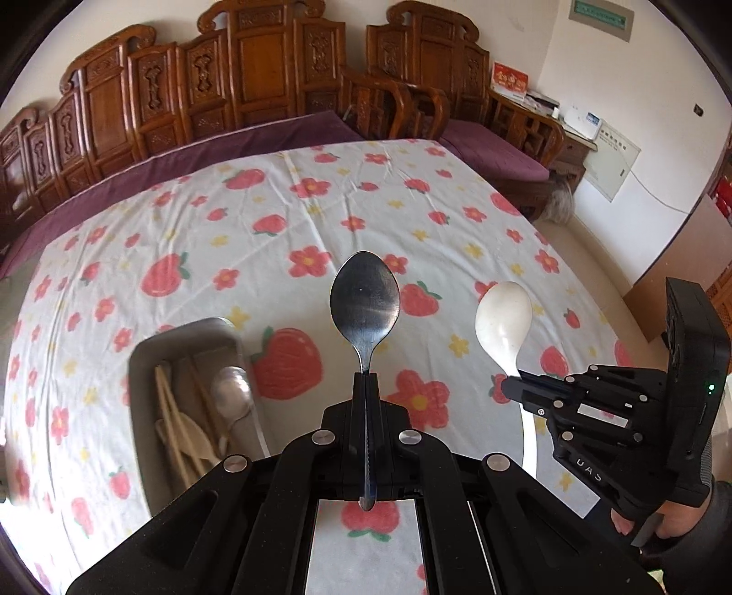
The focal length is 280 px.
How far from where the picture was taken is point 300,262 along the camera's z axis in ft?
1.142

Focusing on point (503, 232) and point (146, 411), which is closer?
point (146, 411)

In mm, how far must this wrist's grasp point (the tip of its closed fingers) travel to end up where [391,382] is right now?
148

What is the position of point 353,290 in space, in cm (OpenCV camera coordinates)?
(-0.6, -1.0, 13.3)

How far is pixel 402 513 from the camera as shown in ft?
0.659

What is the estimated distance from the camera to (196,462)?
19.2cm

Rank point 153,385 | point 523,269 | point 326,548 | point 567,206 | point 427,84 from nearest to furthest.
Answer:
1. point 326,548
2. point 153,385
3. point 523,269
4. point 427,84
5. point 567,206

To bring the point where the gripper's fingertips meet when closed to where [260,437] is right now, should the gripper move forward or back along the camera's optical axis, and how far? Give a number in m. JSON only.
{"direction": "forward", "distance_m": 0.051}

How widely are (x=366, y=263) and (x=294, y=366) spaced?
0.172 meters

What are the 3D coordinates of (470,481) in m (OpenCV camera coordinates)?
(0.031, 0.049, 0.067)

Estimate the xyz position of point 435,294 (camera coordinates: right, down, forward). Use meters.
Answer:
(0.086, -0.021, 0.340)

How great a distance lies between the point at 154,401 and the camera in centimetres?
21.7

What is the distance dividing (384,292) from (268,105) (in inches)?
46.77

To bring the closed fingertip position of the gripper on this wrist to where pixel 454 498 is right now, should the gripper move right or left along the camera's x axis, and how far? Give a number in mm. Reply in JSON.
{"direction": "right", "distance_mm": 21}

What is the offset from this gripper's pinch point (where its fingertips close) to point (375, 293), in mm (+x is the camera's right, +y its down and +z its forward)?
(5, -43, 2)

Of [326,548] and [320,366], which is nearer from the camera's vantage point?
[326,548]

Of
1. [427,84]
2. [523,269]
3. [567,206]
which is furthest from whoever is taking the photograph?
[567,206]

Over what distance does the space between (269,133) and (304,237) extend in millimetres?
759

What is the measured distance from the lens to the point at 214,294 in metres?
0.308

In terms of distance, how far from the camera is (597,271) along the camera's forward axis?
1.248 meters

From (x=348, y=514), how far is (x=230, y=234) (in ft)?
1.254

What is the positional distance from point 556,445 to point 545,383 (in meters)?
0.053

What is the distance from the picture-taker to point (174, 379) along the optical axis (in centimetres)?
24.2

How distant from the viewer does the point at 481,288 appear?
0.354 meters

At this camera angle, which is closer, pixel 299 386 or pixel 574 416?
pixel 574 416

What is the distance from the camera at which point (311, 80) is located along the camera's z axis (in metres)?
0.855

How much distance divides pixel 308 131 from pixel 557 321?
0.960 meters
